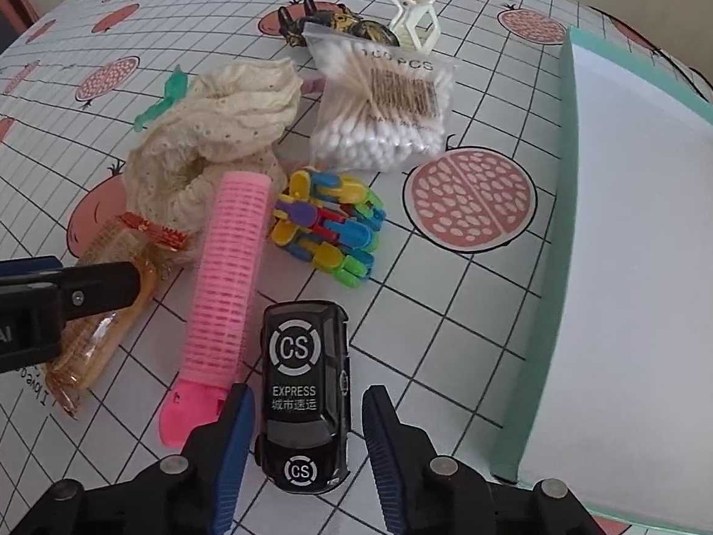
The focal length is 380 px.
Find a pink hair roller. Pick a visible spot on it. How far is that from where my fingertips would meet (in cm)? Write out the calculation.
Where the fingertips would meet: pixel (307, 398), depth ~ 12.9 cm
Pink hair roller: pixel (237, 221), depth ~ 14.4 cm
Ahead = object depth - fingertip depth = 14.4 - 12.9 = 1.5 cm
Right of the fingertips ~ -2.7 cm
Down from the fingertips ~ -6.5 cm
Distance = sqrt(ahead**2 + right**2 + down**2) = sqrt(1.5**2 + (-2.7)**2 + (-6.5)**2) = 7.2 cm
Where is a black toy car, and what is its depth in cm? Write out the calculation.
Position in the image: (305, 415)
Opposite edges: (263, 394), (349, 398)
Size in the image = sqrt((349 - 263)**2 + (398 - 394)**2) = 86 px
True size ~ 2.9 cm
Distance = focal length * true size / size in the image = 380 * 2.9 / 86 = 12.8 cm
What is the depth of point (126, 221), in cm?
17.1
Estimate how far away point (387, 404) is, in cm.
10.3
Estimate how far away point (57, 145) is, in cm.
24.6
